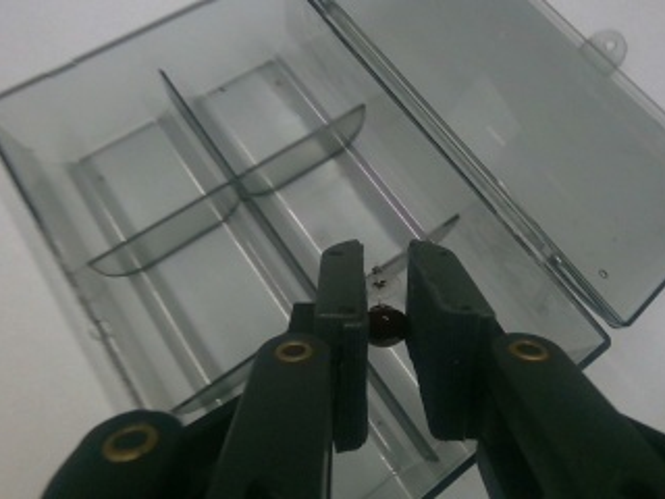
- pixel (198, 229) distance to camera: 0.184 m.
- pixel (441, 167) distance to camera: 0.180 m.
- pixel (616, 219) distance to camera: 0.197 m.
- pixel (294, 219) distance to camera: 0.190 m.
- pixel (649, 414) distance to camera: 0.172 m.
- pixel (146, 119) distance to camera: 0.199 m.
